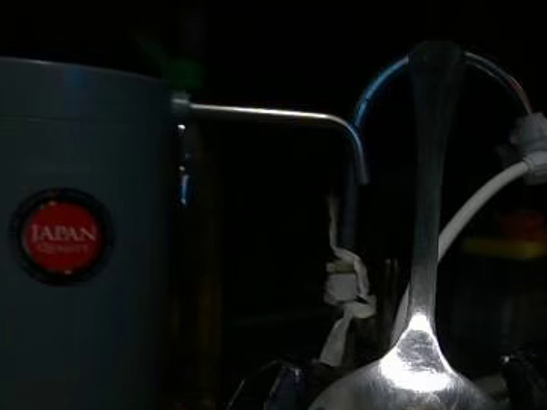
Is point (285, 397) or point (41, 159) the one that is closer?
point (285, 397)

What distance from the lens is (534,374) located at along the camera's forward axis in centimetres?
9.3

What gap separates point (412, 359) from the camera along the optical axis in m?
0.108

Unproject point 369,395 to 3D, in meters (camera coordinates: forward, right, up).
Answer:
(0.105, 0.017, -0.033)

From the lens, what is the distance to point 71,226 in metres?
0.303

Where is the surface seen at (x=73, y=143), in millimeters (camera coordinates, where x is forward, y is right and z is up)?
(299, -90, 27)

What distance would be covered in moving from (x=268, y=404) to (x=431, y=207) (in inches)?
2.06

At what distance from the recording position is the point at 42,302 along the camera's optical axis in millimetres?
302

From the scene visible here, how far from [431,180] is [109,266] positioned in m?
0.225

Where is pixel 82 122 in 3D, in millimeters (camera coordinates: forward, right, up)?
(300, -86, 37)

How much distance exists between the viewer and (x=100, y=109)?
30.4cm

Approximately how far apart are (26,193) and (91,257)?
40 millimetres

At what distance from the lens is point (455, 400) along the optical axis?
0.100m

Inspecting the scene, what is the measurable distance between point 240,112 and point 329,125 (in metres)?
0.055

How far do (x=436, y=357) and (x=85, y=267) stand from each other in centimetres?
23.3

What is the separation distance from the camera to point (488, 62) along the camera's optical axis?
533 millimetres

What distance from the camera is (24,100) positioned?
29.1 cm

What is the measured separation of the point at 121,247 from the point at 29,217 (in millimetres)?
43

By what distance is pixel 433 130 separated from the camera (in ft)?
0.396

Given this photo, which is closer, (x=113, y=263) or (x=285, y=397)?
(x=285, y=397)
